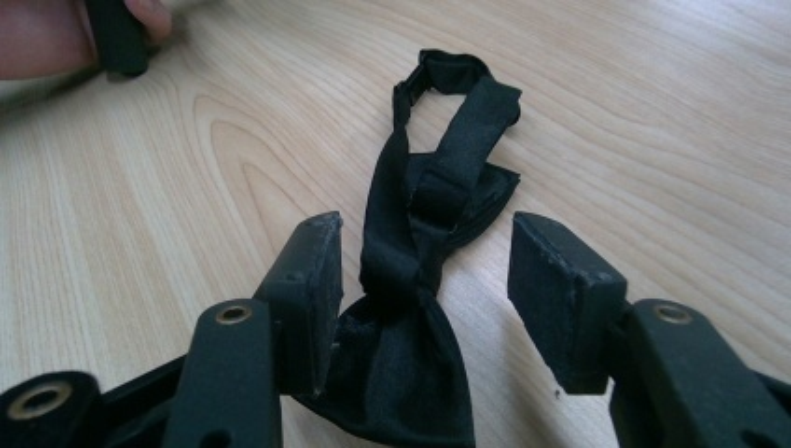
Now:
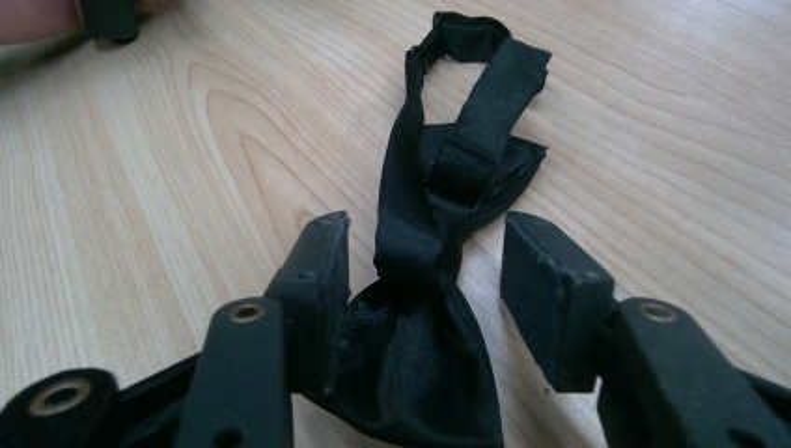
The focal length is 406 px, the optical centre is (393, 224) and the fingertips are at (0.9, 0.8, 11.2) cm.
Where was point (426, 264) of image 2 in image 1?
[406, 281]
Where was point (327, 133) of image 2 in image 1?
[321, 160]
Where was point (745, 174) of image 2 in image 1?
[698, 197]
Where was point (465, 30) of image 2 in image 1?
[448, 66]
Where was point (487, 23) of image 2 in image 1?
[468, 60]
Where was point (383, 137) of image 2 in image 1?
[373, 164]
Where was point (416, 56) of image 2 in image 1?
[403, 91]
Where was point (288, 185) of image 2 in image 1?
[285, 209]
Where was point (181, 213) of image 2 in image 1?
[186, 235]
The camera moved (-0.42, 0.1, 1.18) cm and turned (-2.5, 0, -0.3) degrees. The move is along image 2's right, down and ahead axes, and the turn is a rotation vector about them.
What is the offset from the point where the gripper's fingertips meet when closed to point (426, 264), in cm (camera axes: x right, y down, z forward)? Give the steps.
In image 1: (406, 281)
Lens distortion: small
Without the rotation = (406, 281) rotated by (2.5, 0, 0.3) degrees = (406, 263)
Parallax in x = 406 - 426 = -20 px
Pixels from centre = 406 - 393 = 13 px
Depth = (focal length * move right - pixels from centre * move ahead) / parallax = (406 * (-0.42) - 13 * 1.18) / (-20) = (-170.52 - 15.34) / (-20) = -185.86 / (-20) = 9.3 cm
Right of the camera = (x - centre x) * depth / focal length = (426 - 393) * 9.3 / 406 = 0.8 cm
Down from the camera = (y - centre y) * depth / focal length = (264 - 224) * 9.3 / 406 = 0.9 cm
From the fingertips = (right, down, depth) - fingertips = (0.8, 0.9, 9.3) - (0.9, 0.8, 11.2) = (-0.1, 0.1, -1.9) cm
Between the fingers? yes
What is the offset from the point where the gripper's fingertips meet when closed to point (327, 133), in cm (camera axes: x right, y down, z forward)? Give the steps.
In image 1: (321, 160)
Lens distortion: small
Without the rotation = (321, 160) rotated by (2.5, 0, 0.3) degrees = (321, 141)
Parallax in y = 141 - 133 = 8 px, too small to triangulate
Depth by eye: about 15.5 cm
Right of the camera = (x - centre x) * depth / focal length = (327 - 393) * 15.5 / 406 = -2.5 cm
Down from the camera = (y - centre y) * depth / focal length = (133 - 224) * 15.5 / 406 = -3.5 cm
From the fingertips = (right, down, depth) - fingertips = (-2.5, -3.5, 15.5) - (0.9, 0.8, 11.2) = (-3.4, -4.3, 4.3) cm
Between the fingers? no
